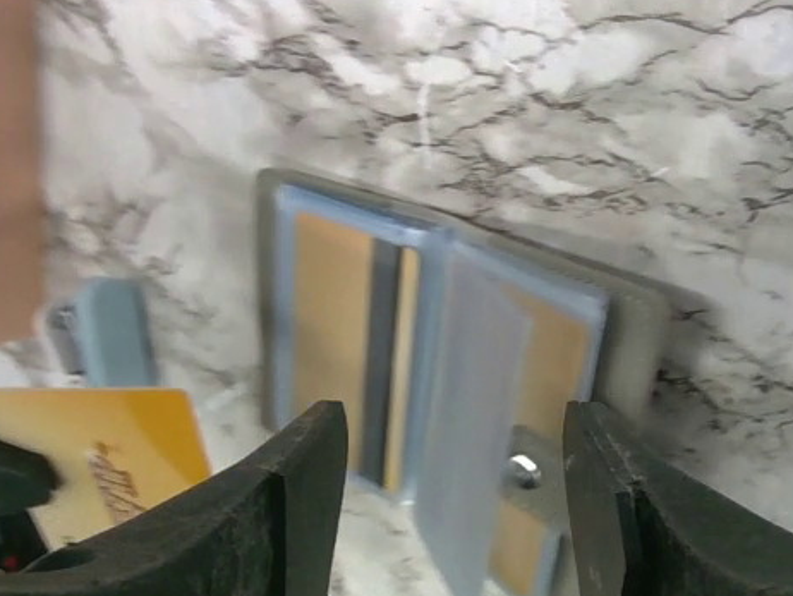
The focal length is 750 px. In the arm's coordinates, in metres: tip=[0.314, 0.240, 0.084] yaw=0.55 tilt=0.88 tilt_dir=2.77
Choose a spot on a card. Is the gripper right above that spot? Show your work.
Card: at (119, 440)
Where the gripper would land: (569, 366)
Gap right in the image ≈ -0.099 m
Gap up in the image ≈ -0.022 m
Image right, in the arm's axes = (cos(yaw), sin(yaw)) = (cos(0.55), sin(0.55)) = (0.853, 0.523)
Image up, in the arm's axes = (-sin(yaw), cos(yaw)) = (-0.523, 0.853)
Move = gap right * image right + gap up * image up = -0.099 * (0.853, 0.523) + (-0.022) * (-0.523, 0.853) = (-0.073, -0.071) m
Goal = tip + move = (0.314, 0.240) + (-0.073, -0.071) = (0.241, 0.169) m
Distance to move = sqrt((-0.073)^2 + (-0.071)^2) = 0.102 m
Lined up (within 0.02 m)? 0.102 >= 0.02, so no
